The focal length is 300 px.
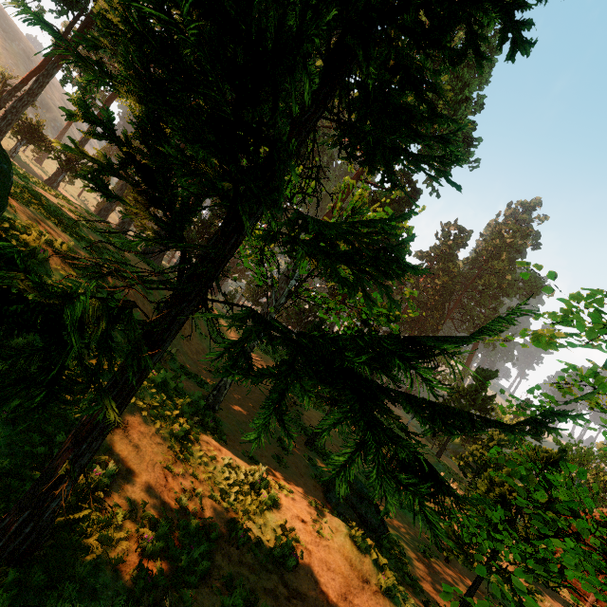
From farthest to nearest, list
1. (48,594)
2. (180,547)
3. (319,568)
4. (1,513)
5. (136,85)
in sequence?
(319,568), (180,547), (1,513), (48,594), (136,85)

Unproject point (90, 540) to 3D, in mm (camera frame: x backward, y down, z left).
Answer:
(-4988, 3889, 3500)

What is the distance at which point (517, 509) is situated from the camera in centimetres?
1005

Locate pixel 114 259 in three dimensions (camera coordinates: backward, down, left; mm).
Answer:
(-14172, -2059, 8835)

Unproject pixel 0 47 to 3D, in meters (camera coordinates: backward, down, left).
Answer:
(-69.00, -58.11, 68.89)

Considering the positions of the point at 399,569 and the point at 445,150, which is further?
the point at 399,569

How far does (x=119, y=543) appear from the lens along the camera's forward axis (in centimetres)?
525

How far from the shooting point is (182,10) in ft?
6.88

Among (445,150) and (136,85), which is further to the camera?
(445,150)

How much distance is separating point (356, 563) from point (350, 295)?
23.8ft

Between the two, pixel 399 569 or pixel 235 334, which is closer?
pixel 399 569

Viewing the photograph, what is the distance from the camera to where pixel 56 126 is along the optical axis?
253 feet

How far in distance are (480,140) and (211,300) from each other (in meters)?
40.0

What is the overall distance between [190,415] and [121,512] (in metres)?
3.87

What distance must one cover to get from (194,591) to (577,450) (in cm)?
3818

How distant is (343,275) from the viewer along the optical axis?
994 centimetres

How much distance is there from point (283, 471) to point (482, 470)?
18183 millimetres

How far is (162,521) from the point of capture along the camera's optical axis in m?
5.66

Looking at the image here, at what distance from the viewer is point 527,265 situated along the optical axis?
18.9ft

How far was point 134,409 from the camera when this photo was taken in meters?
7.91

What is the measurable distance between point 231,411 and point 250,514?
700 cm

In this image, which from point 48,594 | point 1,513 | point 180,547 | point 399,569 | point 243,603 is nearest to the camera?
point 48,594

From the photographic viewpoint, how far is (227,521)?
6.99 metres
